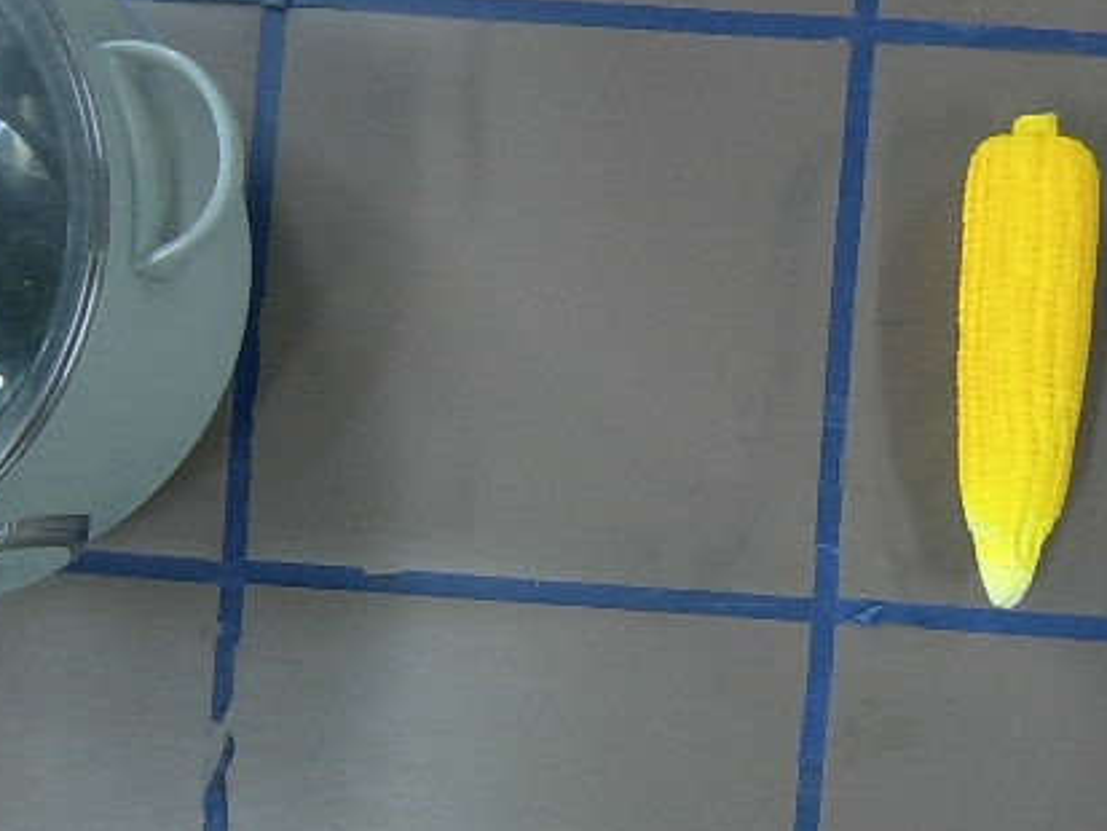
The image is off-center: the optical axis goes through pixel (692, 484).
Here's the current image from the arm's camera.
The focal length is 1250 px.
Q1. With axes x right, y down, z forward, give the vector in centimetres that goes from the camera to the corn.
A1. [12.7, -10.7, 46.6]

